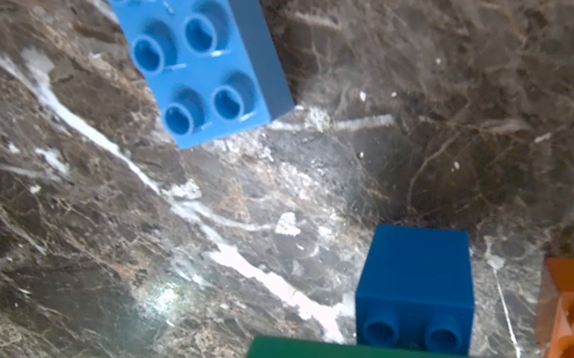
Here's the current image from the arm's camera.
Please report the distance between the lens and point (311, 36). 5 inches
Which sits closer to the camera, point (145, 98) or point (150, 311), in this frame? point (145, 98)
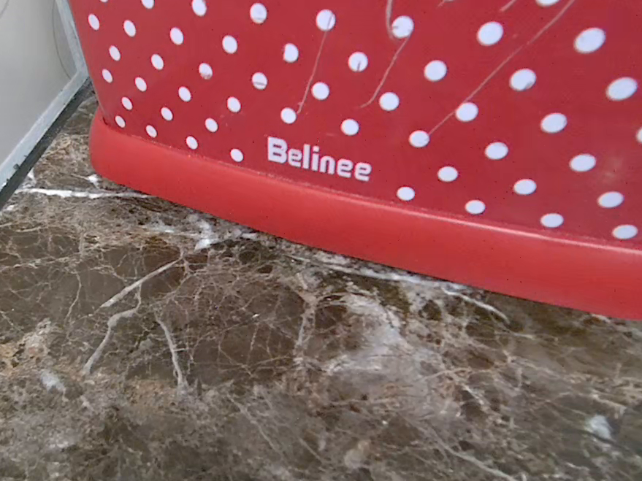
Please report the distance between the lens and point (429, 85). 7 inches
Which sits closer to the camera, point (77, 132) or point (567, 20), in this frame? point (567, 20)
